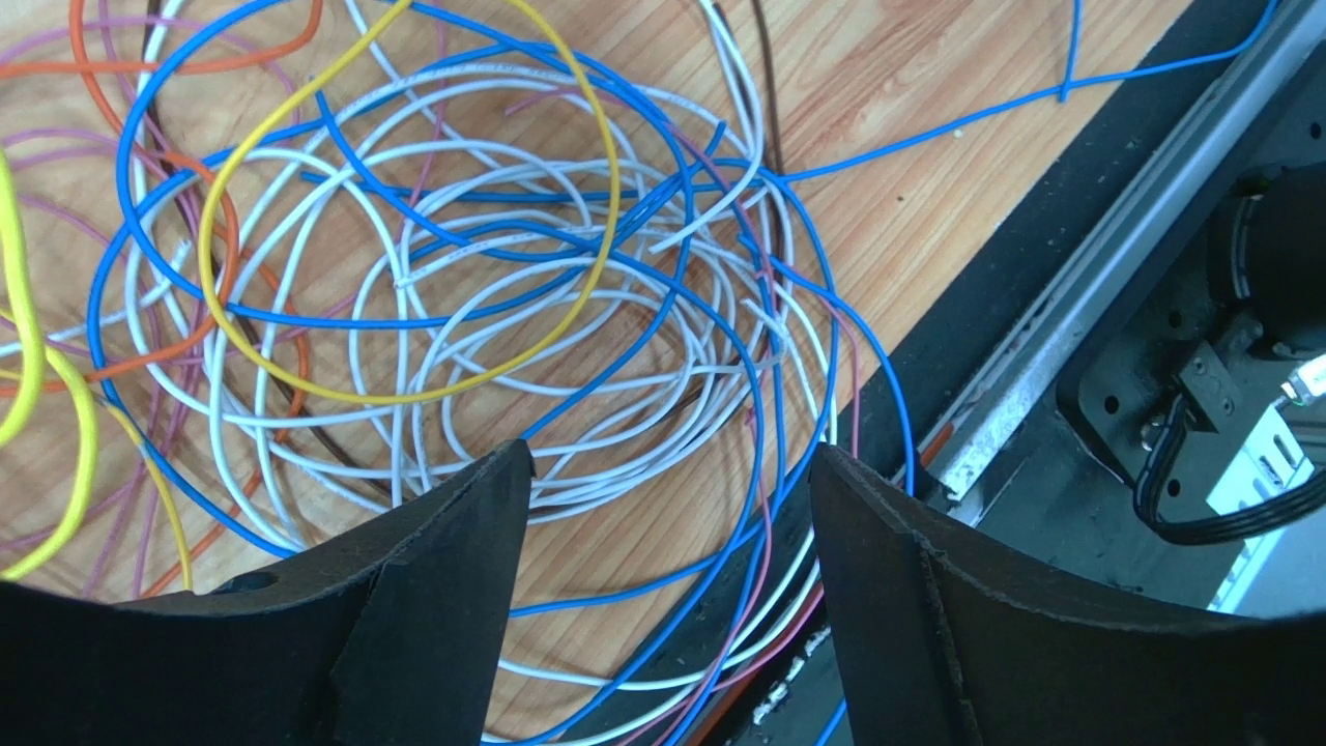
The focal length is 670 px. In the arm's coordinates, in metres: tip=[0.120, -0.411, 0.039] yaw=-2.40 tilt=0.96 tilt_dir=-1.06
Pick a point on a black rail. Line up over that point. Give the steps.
Black rail: at (1073, 281)
Where the gripper would land: (640, 457)
Offset right in the image ≈ 0.155 m
Offset up in the image ≈ 0.058 m
Image right, in the arm's axes = (cos(yaw), sin(yaw)) = (cos(-2.40), sin(-2.40)) = (-0.737, -0.675)
Image up, in the arm's axes = (-sin(yaw), cos(yaw)) = (0.675, -0.737)
Move = offset right × image right + offset up × image up = 0.155 × (-0.737, -0.675) + 0.058 × (0.675, -0.737) = (-0.075, -0.147) m
Goal = tip + move = (0.120, -0.411) + (-0.075, -0.147) = (0.045, -0.558) m
Distance to move = √((-0.075)² + (-0.147)²) = 0.165 m
Already lined up (within 0.02 m)? 0.165 ≥ 0.02, so no
